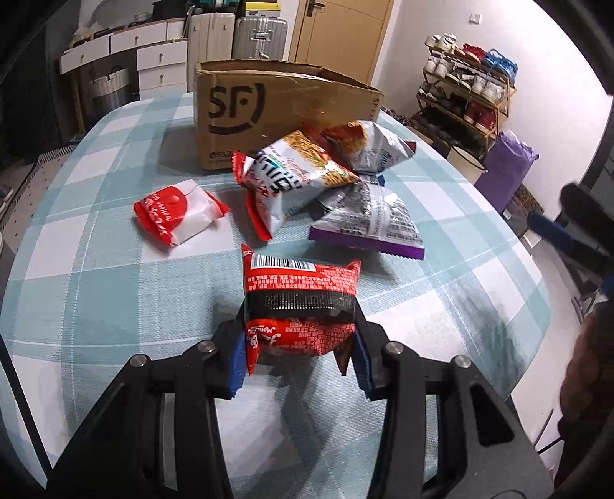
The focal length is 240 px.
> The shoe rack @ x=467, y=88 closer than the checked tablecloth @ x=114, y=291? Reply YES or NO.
NO
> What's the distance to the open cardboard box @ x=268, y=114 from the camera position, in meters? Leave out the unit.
0.200
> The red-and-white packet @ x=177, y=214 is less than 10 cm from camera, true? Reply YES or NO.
NO
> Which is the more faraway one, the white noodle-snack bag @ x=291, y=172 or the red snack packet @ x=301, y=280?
white noodle-snack bag
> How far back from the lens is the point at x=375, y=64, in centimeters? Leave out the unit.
188.9
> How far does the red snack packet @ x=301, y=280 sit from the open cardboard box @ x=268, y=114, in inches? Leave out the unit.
6.8
